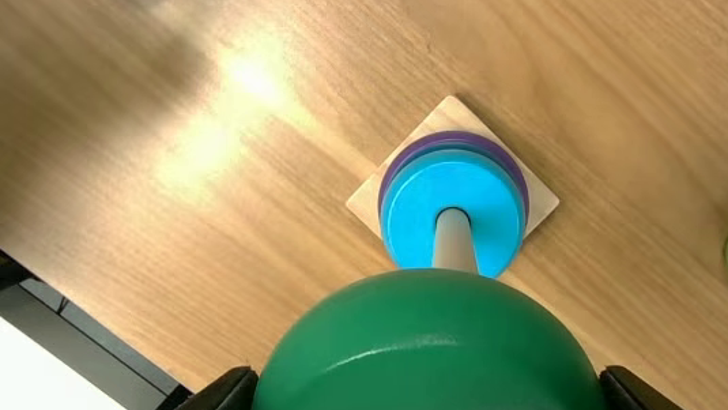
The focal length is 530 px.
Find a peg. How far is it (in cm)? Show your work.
Pixel: (452, 240)
Edges: (434, 240), (472, 240)
Apparent size = 472 - 434 = 38 px
True size ≈ 1.4 cm
Depth = focal length × true size / apparent size = 530 × 1.4 / 38 = 19.5 cm
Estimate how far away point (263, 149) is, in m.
0.30
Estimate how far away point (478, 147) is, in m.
0.25
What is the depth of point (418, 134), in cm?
27.9
